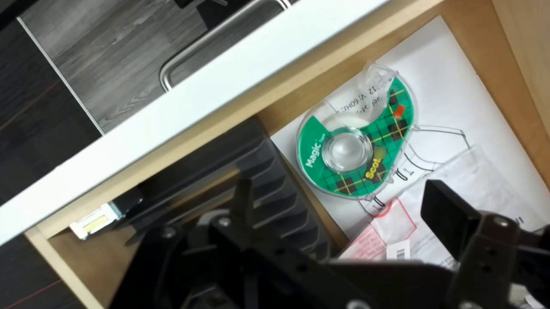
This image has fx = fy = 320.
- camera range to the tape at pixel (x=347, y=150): 0.219 m
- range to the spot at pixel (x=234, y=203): 0.131 m
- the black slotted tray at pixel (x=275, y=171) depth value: 0.240 m
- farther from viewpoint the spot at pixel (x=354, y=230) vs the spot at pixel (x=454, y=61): the spot at pixel (x=354, y=230)
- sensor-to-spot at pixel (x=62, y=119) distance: 1.010 m
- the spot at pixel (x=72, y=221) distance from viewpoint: 0.203 m
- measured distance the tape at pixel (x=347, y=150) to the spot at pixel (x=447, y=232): 0.094 m
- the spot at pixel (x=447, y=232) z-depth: 0.136 m
